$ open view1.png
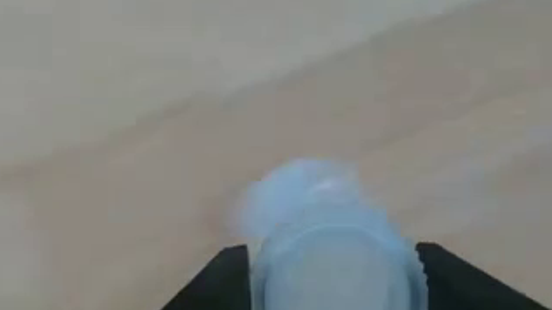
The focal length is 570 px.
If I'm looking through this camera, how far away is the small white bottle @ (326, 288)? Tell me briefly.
3.8 in from the camera.
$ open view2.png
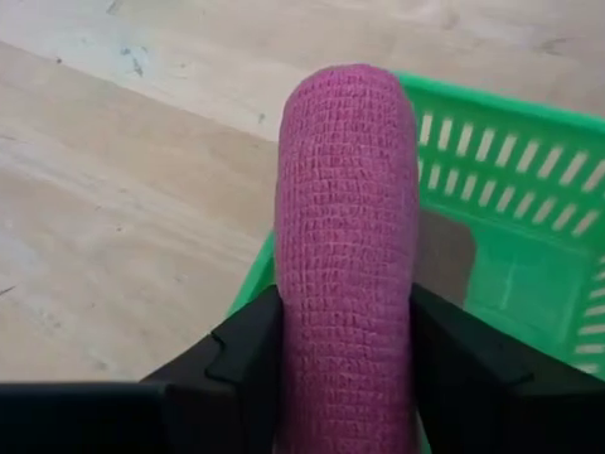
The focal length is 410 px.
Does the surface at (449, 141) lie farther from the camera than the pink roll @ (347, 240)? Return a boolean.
True
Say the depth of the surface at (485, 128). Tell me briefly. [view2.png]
5.3 in.
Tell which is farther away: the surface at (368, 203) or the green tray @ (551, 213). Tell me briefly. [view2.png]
The green tray @ (551, 213) is more distant.
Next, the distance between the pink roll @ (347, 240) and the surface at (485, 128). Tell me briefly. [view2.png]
About 3.1 in, straight-line.
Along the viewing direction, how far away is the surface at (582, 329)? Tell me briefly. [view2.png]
About 5.9 in.
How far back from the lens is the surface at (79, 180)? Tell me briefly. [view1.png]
9.9 in or so.
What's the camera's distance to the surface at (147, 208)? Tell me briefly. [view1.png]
Estimated at 9.9 in.
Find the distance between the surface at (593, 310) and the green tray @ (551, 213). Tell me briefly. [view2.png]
The distance is about 1.5 in.
